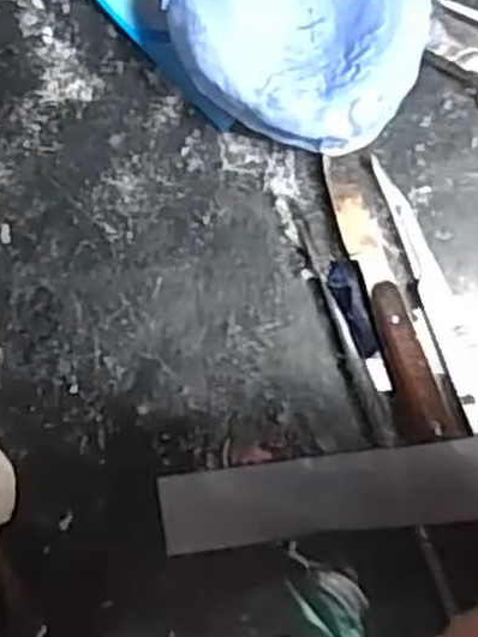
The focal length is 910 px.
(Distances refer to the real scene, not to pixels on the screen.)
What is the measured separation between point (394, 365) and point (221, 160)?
7.3 centimetres

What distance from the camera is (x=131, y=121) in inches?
10.00

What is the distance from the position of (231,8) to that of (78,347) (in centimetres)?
10.0

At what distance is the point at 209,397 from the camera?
25.3 cm

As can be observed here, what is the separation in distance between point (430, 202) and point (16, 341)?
0.122m

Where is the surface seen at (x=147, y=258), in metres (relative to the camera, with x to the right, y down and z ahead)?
(-0.026, -0.017, 0.254)

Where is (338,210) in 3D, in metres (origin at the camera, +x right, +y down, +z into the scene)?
(0.027, -0.030, 0.249)

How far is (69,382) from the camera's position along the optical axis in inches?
9.93

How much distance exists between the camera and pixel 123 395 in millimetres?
253

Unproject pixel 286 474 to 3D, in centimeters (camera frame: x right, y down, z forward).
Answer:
(1.3, 4.2, 25.0)

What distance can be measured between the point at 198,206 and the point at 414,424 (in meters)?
0.083

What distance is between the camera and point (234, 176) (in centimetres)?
25.4

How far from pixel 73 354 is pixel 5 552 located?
0.056 m

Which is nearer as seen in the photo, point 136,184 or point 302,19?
point 302,19

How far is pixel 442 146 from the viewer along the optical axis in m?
0.256

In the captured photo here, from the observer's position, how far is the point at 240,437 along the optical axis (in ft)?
0.828

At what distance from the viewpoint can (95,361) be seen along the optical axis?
253 mm

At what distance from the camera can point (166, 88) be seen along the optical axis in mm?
254

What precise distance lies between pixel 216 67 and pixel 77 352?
0.293 feet

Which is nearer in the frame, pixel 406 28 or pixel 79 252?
pixel 406 28
